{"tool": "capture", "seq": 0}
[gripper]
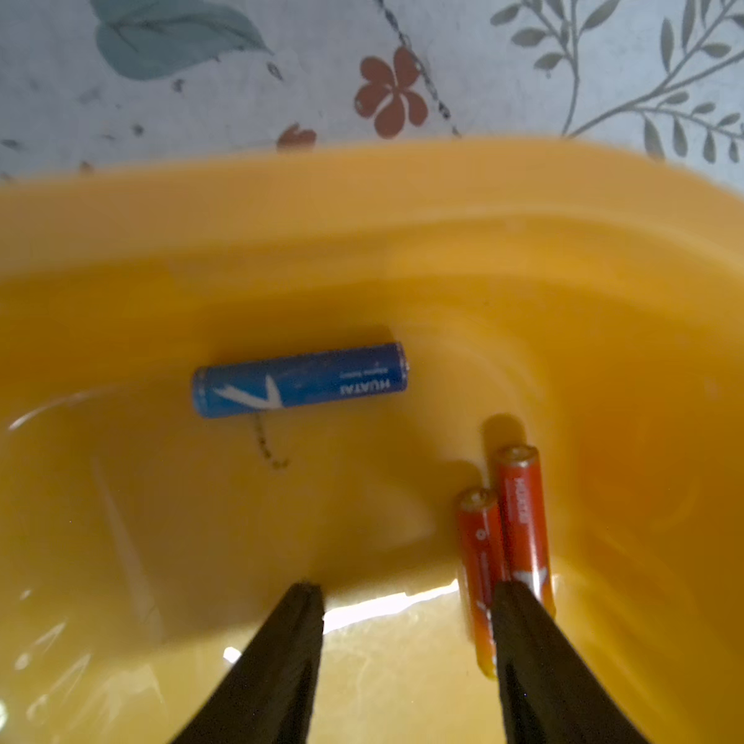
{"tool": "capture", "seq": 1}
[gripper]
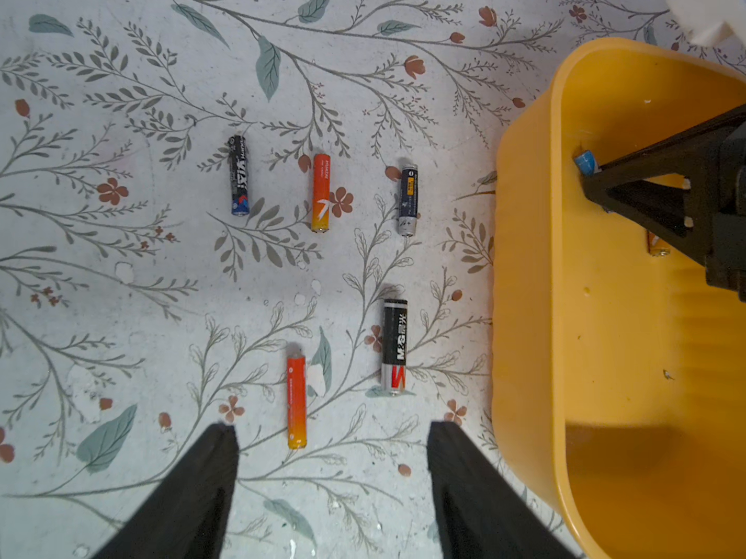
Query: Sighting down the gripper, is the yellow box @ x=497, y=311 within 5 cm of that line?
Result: no
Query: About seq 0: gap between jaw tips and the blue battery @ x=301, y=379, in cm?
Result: 6
